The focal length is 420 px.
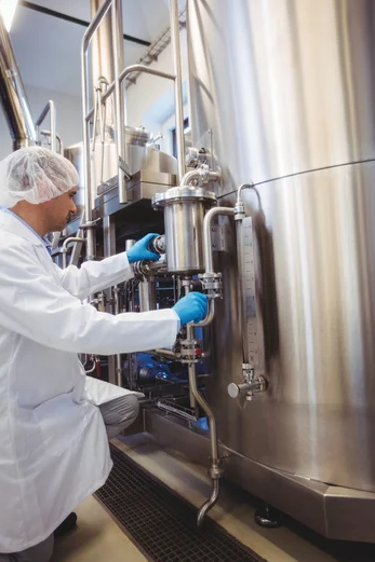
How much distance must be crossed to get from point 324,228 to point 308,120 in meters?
0.27

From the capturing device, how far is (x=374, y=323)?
37.4 inches

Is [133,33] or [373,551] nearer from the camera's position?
[373,551]

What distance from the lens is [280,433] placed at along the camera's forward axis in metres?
1.09

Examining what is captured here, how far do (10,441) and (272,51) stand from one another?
1.19 meters

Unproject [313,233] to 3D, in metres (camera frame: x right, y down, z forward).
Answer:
(0.31, -0.12, 1.01)

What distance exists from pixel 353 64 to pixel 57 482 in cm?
125

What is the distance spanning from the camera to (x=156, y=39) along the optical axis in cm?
405

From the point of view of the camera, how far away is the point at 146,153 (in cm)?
231

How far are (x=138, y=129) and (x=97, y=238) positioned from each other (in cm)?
68

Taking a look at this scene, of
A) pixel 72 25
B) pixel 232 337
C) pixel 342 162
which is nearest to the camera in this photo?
pixel 342 162

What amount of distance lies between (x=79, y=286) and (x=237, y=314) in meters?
0.64

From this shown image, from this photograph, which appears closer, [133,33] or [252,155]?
[252,155]

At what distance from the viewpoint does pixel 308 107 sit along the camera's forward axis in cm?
102

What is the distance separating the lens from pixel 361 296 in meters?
0.96

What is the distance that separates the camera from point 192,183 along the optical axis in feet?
4.27

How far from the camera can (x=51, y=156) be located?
1230 mm

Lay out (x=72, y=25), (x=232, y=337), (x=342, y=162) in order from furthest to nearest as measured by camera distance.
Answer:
1. (x=72, y=25)
2. (x=232, y=337)
3. (x=342, y=162)

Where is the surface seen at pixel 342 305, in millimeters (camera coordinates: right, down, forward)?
(361, 58, 979)

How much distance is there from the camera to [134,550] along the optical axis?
1.12m

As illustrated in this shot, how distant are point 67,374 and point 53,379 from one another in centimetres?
5

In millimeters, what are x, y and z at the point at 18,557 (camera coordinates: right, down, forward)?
(-406, 666, 1013)
